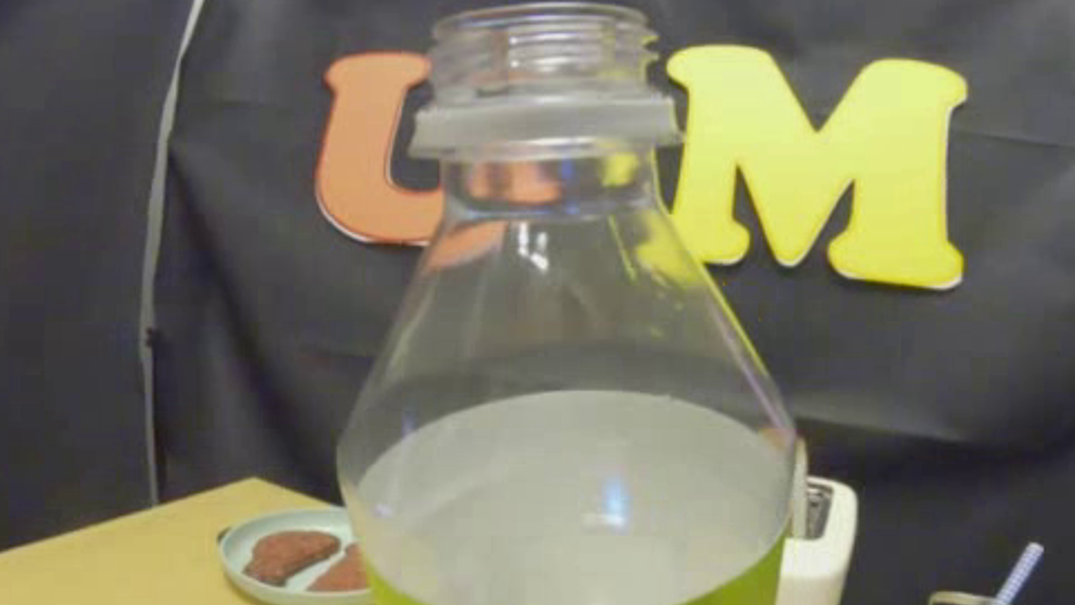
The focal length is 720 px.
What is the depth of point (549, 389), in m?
0.08
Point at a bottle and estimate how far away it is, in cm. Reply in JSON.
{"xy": [565, 461], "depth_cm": 8.3}
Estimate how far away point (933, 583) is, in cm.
65.5
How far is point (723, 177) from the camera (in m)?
0.70
